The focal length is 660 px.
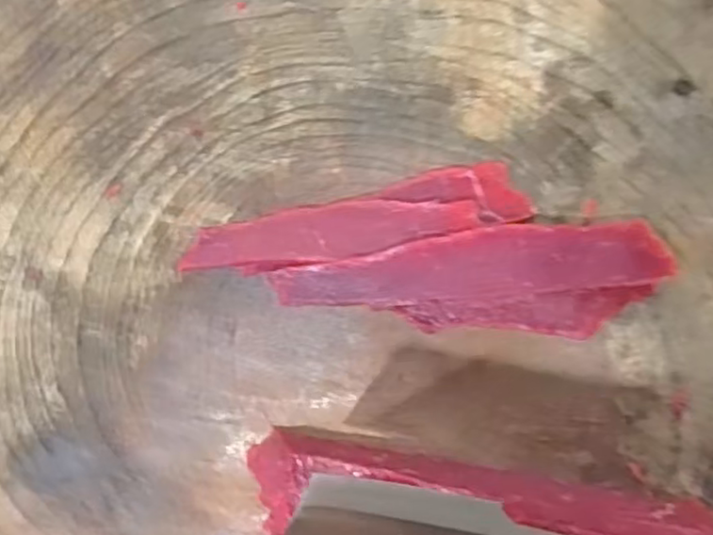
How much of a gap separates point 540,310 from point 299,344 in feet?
0.301

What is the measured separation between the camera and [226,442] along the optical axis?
0.868 ft

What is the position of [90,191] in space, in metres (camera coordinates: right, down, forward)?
(-0.109, -0.031, 0.267)

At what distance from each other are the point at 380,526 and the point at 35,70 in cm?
22.1

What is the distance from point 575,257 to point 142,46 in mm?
185

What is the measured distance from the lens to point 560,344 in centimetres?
25.0

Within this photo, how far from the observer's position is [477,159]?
9.81 inches

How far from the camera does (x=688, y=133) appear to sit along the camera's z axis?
24.0 cm

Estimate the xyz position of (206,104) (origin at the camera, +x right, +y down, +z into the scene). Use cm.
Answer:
(-5.9, -6.5, 26.0)

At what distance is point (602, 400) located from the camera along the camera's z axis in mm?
248

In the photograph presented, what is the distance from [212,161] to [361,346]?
0.094 m

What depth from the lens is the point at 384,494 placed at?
8.74 inches

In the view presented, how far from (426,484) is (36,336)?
16.9 centimetres

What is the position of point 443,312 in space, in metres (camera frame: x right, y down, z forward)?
(0.032, 0.017, 0.249)

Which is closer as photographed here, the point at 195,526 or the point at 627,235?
the point at 627,235

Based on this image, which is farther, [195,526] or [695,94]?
[195,526]

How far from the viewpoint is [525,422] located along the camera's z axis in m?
0.253

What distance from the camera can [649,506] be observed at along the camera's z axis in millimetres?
239

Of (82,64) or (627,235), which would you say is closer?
(627,235)

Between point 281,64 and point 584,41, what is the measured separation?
113mm

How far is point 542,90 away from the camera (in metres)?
0.246
